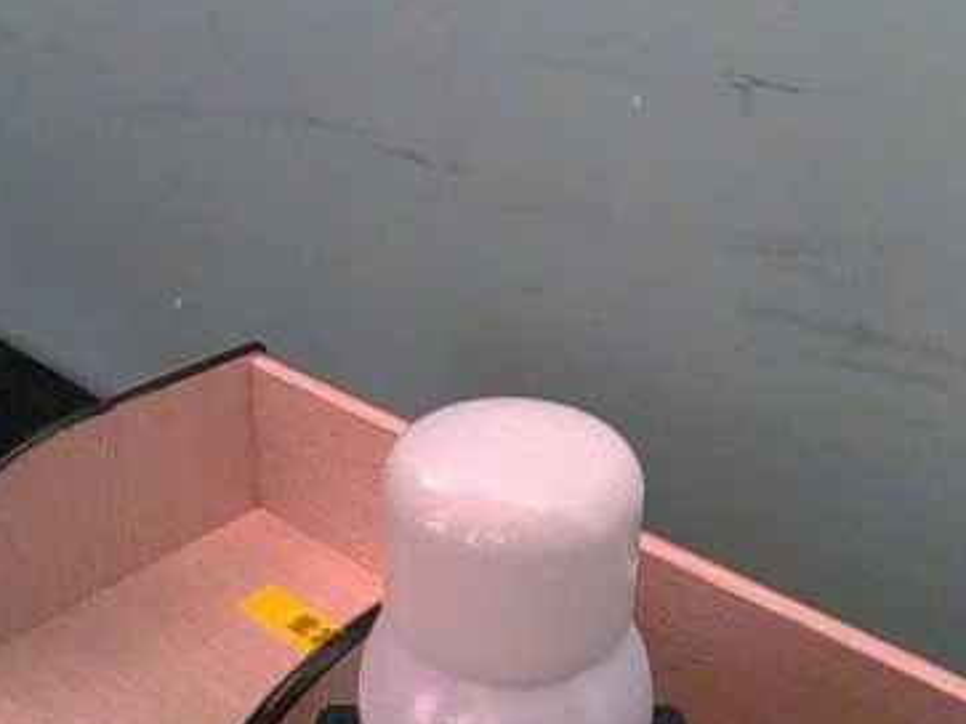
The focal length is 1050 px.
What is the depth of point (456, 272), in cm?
36.7
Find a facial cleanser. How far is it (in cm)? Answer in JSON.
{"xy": [506, 629], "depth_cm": 12.3}
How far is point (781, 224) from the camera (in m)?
0.28
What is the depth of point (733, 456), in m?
0.32
